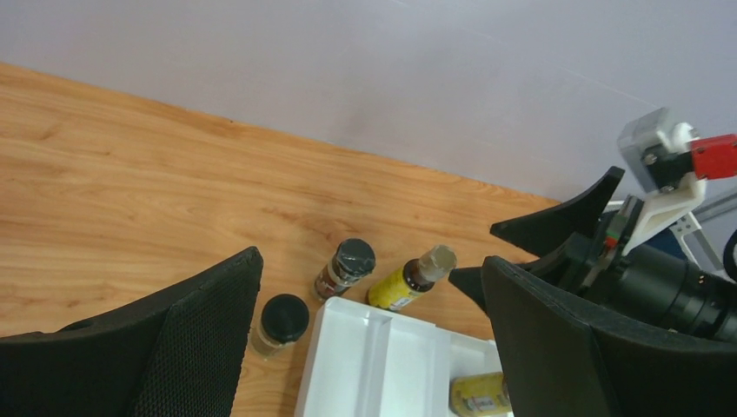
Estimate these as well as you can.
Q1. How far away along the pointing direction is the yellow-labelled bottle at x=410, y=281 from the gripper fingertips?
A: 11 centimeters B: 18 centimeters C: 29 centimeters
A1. A

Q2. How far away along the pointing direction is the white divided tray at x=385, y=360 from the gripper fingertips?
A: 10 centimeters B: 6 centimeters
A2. B

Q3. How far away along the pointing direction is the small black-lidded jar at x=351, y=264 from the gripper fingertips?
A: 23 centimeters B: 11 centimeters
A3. B

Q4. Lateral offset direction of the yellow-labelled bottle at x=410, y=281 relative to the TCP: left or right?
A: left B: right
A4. B

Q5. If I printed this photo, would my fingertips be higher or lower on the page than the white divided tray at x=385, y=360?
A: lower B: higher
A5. B

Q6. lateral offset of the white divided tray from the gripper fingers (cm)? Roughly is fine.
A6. 1 centimeter right

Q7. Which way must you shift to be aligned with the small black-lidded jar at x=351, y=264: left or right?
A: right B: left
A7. B

